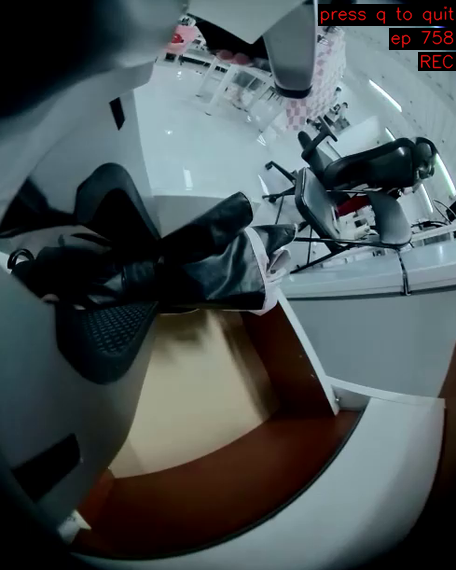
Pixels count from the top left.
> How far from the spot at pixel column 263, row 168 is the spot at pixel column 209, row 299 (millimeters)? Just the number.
1416
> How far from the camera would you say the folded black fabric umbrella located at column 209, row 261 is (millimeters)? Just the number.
93
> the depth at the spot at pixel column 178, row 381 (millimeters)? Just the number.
167
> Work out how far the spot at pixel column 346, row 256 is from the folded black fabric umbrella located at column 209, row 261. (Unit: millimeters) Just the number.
968
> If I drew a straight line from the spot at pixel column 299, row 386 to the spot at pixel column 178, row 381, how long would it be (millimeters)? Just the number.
159
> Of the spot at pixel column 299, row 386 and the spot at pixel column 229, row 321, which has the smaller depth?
spot at pixel column 299, row 386
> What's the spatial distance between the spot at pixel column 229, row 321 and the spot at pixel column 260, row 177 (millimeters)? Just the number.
1220
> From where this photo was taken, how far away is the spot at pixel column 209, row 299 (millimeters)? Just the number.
92
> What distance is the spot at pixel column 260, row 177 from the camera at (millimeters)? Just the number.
962
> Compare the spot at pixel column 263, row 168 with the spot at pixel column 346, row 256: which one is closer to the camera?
spot at pixel column 346, row 256
